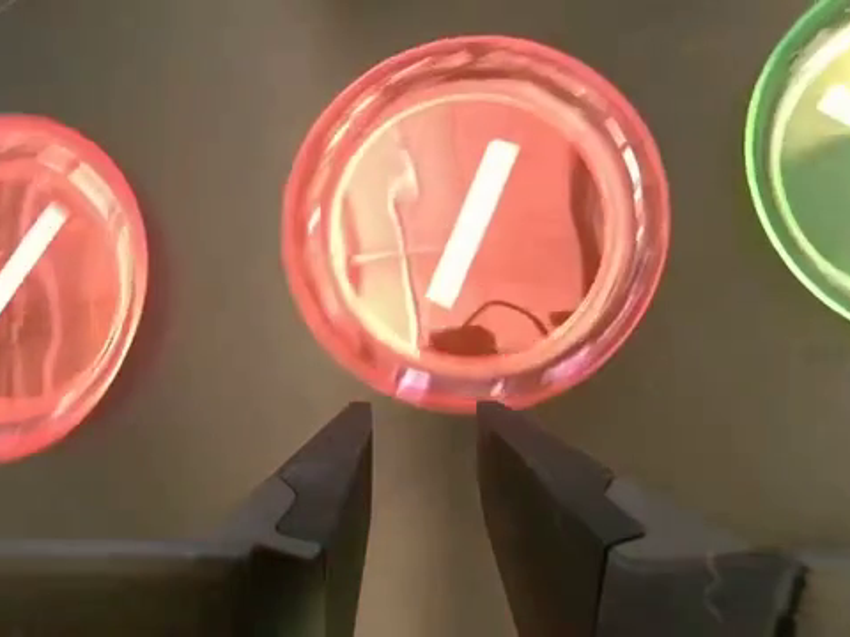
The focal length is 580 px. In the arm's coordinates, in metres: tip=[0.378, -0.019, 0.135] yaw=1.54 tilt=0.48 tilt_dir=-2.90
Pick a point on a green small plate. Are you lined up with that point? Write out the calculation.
Green small plate: pixel (836, 126)
Spot straight below the gripper: (437, 405)
Gap right in the picture ~ 0.168 m
Gap up in the picture ~ 0.115 m
Picture right, in the arm's axes = (cos(yaw), sin(yaw)) = (cos(1.54), sin(1.54)) = (0.031, 1.000)
Picture up, in the arm's axes = (-sin(yaw), cos(yaw)) = (-1.000, 0.031)
Move = gap right * picture right + gap up * picture up = 0.168 * (0.031, 1.000) + 0.115 * (-1.000, 0.031) = (-0.110, 0.172) m
Goal = tip + move = (0.378, -0.019) + (-0.110, 0.172) = (0.268, 0.153) m
Distance to move = sqrt((-0.110)**2 + 0.172**2) = 0.204 m
Lined up (within 0.02 m)? 0.204 >= 0.02, so no
